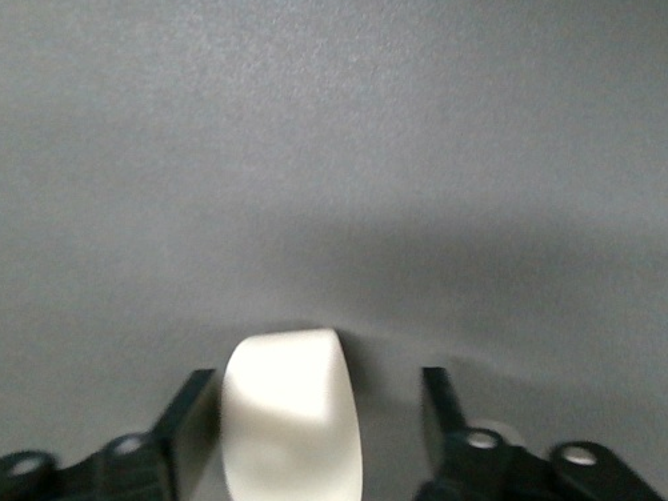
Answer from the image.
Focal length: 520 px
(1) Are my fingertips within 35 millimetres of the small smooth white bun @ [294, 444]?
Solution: yes
